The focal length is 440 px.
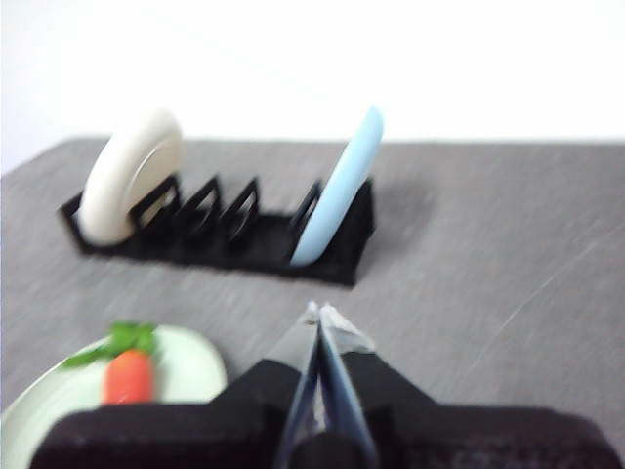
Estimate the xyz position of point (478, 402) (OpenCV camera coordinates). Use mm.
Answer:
(131, 141, 369)

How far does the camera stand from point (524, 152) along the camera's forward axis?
702mm

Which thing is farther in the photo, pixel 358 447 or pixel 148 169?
pixel 148 169

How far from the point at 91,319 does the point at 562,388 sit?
1.608 feet

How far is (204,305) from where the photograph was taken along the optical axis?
0.510m

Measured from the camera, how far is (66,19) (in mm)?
870

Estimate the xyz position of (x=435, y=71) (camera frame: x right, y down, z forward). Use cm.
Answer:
(18.6, -26.2, 71.8)

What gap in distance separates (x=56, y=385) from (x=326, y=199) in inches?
12.84

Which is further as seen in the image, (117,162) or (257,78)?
(257,78)

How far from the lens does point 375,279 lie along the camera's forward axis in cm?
50.8

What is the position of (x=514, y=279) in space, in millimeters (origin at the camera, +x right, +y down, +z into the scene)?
(210, 51, 479)

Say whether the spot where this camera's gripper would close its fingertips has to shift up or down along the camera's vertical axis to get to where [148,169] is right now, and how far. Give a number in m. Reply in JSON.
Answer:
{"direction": "up", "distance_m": 0.105}

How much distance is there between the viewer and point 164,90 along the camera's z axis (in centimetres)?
89.6

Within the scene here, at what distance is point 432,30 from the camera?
686 mm

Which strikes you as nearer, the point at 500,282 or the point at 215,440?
the point at 215,440

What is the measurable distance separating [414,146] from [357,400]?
0.733 meters

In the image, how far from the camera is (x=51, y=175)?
0.869 meters

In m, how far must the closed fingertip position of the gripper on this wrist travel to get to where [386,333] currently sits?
0.323

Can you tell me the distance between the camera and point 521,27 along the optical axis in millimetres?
647

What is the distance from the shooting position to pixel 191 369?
1.424ft

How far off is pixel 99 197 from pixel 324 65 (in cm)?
45.4

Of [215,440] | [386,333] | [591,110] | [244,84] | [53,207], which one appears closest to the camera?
[215,440]

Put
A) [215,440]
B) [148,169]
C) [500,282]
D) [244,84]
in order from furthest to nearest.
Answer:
[244,84], [148,169], [500,282], [215,440]

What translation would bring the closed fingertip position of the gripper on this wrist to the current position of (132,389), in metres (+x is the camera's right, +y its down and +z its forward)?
(-0.164, 0.111, 0.253)

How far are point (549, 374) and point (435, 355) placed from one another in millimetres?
96

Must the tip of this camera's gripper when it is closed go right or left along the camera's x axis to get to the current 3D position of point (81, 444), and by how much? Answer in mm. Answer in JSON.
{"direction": "left", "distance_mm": 28}

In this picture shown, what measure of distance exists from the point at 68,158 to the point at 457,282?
0.834 metres
